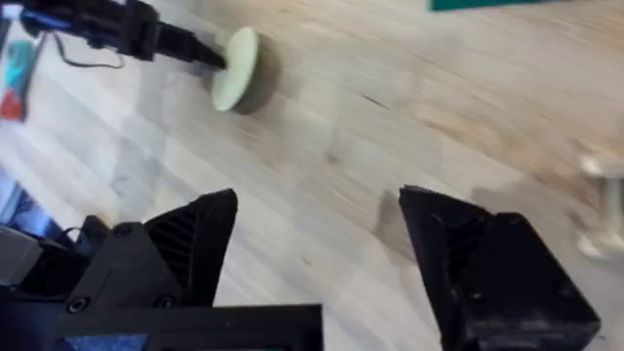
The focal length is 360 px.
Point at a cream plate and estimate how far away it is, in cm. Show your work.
Location: (234, 66)
Edges: (218, 110), (254, 28)
Apparent size = sqrt((254 - 218)^2 + (110 - 28)^2) = 90 px
Real size ≈ 11.7 cm
Distance = focal length * real size / apparent size = 360 * 11.7 / 90 = 46.8 cm
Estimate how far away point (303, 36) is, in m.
0.461
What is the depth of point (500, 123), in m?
0.360
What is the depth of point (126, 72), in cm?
59.8
